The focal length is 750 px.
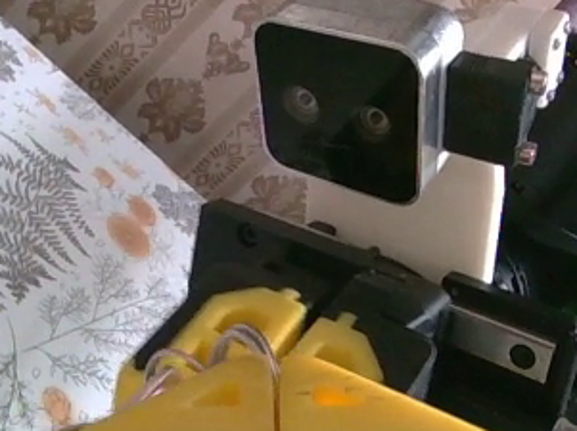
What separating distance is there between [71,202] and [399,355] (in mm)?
411

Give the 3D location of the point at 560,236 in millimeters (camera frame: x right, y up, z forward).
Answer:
(83, -6, 233)

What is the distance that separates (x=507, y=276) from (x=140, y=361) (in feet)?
0.42

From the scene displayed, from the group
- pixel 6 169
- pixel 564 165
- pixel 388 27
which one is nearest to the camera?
pixel 388 27

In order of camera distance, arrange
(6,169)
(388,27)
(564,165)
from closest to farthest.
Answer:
(388,27) → (564,165) → (6,169)

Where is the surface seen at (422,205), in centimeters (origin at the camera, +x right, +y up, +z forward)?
(3.3, 0.3, 18.6)

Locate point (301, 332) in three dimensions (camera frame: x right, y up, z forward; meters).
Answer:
(0.003, -0.025, 0.167)

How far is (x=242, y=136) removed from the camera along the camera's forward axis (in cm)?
72.6

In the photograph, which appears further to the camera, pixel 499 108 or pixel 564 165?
pixel 564 165

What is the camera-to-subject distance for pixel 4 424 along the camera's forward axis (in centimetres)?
36.7

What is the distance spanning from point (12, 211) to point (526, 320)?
0.37 meters

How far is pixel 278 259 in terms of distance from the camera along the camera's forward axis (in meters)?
0.19

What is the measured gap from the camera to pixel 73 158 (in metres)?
0.56

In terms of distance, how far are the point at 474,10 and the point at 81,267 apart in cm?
41.2

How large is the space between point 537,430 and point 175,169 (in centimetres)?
59.8

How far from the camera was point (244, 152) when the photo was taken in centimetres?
73.4

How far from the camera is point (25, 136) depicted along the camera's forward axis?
0.53 meters

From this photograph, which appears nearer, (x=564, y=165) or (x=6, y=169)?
(x=564, y=165)

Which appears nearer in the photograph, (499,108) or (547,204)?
(499,108)

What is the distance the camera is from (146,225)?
583 millimetres

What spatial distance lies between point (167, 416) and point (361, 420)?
0.02 meters

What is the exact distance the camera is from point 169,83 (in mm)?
705

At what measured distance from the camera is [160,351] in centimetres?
15.7
